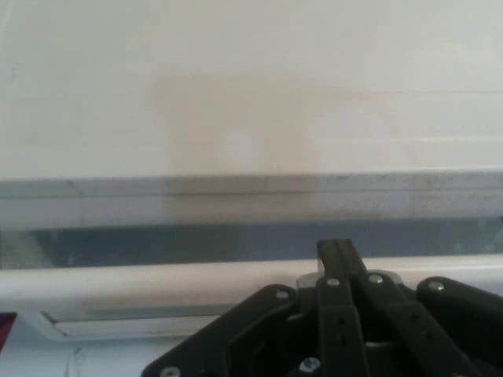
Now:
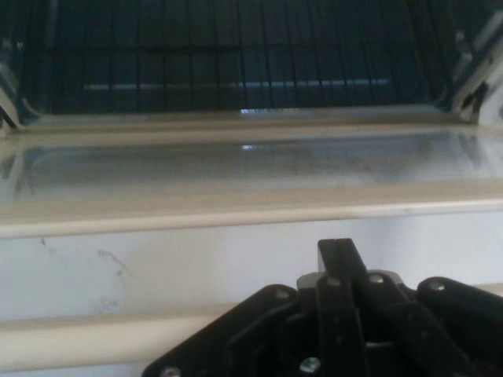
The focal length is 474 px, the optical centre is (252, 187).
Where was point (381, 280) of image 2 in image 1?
on the gripper
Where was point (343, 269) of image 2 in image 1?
on the gripper
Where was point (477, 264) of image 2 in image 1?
out of view
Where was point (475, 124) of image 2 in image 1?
hidden
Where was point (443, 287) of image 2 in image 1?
on the gripper
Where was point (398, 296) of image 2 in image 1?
on the gripper
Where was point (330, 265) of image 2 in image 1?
on the gripper
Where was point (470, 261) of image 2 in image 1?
out of view
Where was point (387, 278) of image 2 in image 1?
on the gripper
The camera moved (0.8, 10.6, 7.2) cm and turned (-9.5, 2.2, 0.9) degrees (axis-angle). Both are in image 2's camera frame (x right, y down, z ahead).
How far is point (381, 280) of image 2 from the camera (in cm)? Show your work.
Same point in image 1: it moves with the camera, so can't triangulate
Estimated depth ≈ 13.5 cm
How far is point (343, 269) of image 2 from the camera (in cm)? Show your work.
Same point in image 1: it moves with the camera, so can't triangulate
Estimated depth ≈ 14.3 cm
